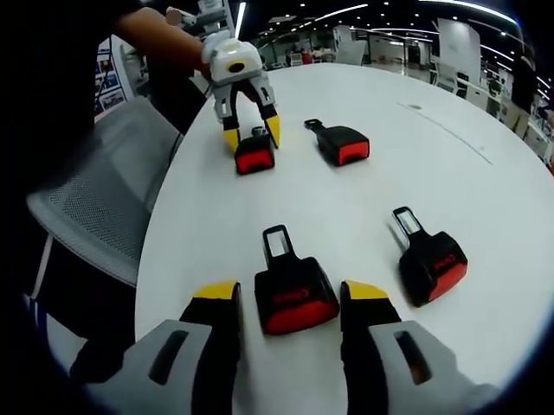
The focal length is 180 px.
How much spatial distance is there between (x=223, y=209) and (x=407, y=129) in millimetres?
343

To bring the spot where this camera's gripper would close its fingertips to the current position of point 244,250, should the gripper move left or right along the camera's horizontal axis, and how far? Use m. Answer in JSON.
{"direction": "left", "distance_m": 0.039}

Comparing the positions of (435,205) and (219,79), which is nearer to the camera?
(435,205)

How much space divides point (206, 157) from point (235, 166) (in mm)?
87

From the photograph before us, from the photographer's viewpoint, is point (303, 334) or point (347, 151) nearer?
point (303, 334)

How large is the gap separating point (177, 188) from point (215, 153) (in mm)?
98

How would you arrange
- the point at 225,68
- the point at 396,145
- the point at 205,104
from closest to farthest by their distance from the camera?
the point at 225,68
the point at 396,145
the point at 205,104

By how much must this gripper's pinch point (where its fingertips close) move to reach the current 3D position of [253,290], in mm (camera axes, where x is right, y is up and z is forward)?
(-28, -6, 7)

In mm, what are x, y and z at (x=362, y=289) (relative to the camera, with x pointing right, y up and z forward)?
(45, -48, 89)

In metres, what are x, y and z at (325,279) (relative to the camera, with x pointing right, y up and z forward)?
(0.027, -0.047, 0.106)

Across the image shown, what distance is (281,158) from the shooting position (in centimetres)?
25.3

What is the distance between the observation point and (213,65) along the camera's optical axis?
18.8 cm

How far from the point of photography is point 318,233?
15.9 centimetres

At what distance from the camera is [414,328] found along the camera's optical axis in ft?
0.15

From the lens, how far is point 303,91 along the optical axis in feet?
1.79

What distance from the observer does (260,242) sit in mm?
163

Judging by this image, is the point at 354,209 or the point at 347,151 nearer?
the point at 354,209

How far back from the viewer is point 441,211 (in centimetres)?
14.2

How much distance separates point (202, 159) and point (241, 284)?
25.5 cm

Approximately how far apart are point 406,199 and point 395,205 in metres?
0.02

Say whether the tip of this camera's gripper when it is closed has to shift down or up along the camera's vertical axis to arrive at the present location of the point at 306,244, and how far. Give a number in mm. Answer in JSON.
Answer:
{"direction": "up", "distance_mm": 28}

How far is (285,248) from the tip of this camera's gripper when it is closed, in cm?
3.4

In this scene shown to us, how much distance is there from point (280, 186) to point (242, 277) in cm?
11.3

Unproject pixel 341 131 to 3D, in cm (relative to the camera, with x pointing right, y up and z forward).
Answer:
(7.9, 9.9, 22.7)

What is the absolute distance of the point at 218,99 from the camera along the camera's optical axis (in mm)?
244

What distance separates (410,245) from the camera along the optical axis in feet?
0.37

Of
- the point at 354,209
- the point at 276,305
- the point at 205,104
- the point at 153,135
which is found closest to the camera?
the point at 276,305
